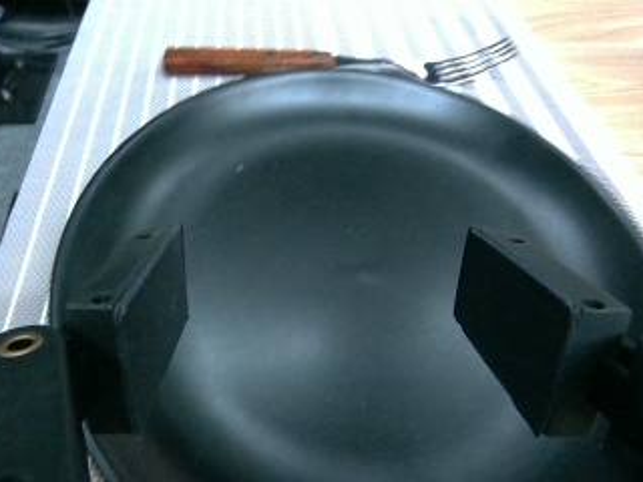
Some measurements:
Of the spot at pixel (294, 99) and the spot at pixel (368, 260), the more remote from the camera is the spot at pixel (294, 99).
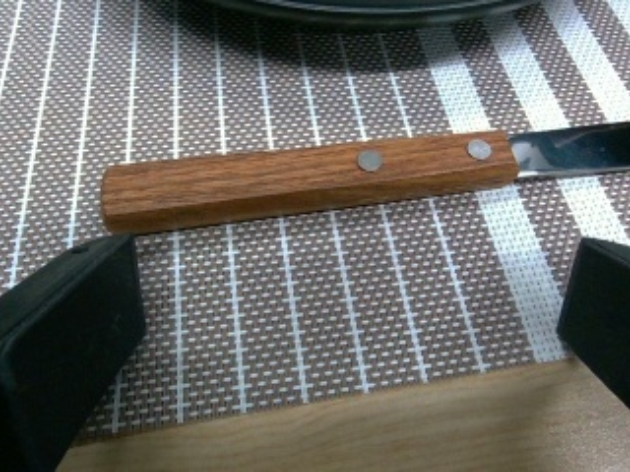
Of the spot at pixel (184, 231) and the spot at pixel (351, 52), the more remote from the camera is the spot at pixel (351, 52).
